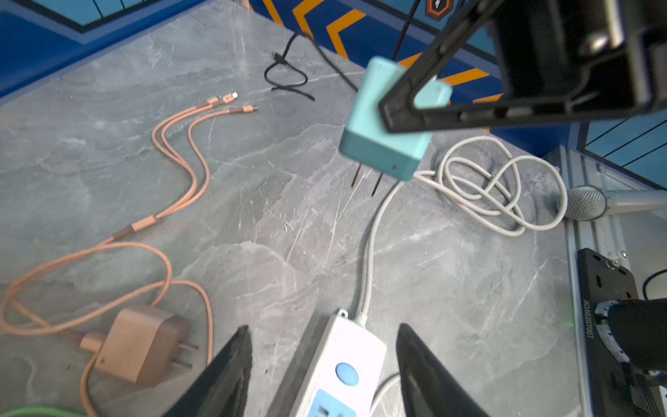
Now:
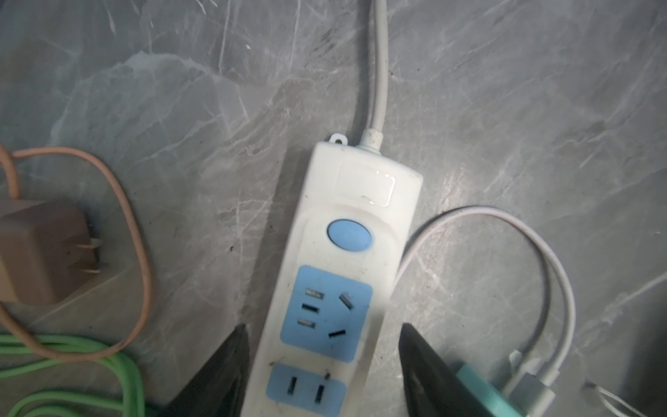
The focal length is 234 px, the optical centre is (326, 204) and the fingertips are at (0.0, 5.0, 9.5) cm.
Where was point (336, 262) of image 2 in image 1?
[338, 391]
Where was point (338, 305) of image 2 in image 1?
out of view
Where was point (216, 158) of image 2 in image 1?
[273, 308]
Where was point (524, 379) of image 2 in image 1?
out of view
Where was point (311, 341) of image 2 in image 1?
out of view
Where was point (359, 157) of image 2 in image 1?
[356, 328]
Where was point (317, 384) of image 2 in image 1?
out of view
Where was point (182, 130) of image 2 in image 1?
[258, 286]
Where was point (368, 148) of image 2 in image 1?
[359, 323]
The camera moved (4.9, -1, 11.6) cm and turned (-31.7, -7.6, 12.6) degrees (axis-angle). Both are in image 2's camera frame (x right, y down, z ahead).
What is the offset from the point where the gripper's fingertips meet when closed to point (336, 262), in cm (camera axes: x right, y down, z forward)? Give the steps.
In image 1: (338, 391)
Lens distortion: small
With the camera's turn undone = (338, 391) rotated by (31.7, 7.6, -12.6) degrees = (384, 227)
Disparity in x = 384 - 336 = 48 px
Pixels from centre = 384 - 326 = 58 px
Depth = (focal length * move right - pixels from centre * move ahead) / disparity = (234 * 4.9 - 58 * 11.6) / 48 = (1146.6 - 672.8) / 48 = 473.8 / 48 = 9.9 cm
Right of the camera: about 0.4 cm
Down from the camera: about 2.3 cm
Offset = (right, down, depth) - fingertips = (0.4, 2.3, 9.9) - (0.0, 5.0, 9.5) = (0.4, -2.7, 0.4) cm
Between the fingers? no
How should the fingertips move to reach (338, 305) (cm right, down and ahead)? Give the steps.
In image 1: out of view, so can't triangulate
Estimated depth: about 10.3 cm
Right of the camera: about 0.5 cm
Down from the camera: about 4.2 cm
Offset = (right, down, depth) - fingertips = (0.5, 4.2, 10.3) - (0.0, 5.0, 9.5) = (0.5, -0.8, 0.8) cm
Between the fingers? maybe
